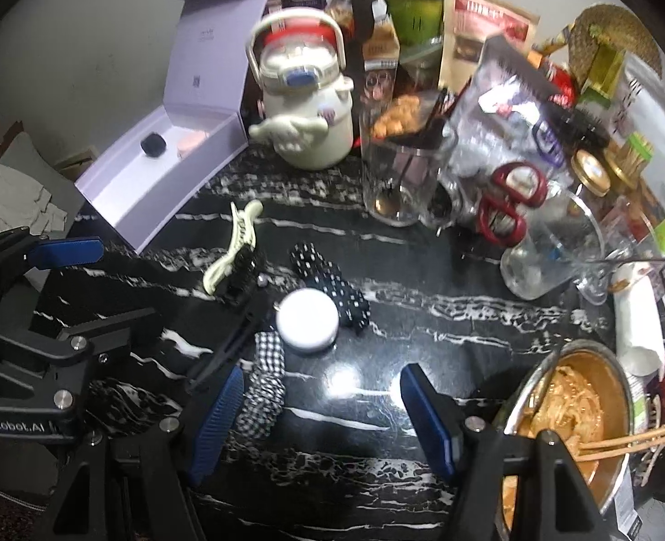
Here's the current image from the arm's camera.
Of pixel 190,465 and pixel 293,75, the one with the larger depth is pixel 293,75.
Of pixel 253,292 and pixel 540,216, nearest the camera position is pixel 540,216.
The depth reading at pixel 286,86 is 9 inches.
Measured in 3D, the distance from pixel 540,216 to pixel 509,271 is 4 inches.
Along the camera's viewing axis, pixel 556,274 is 8 inches out.
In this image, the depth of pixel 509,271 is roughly 10 inches.
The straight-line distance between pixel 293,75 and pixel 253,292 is 8 inches.
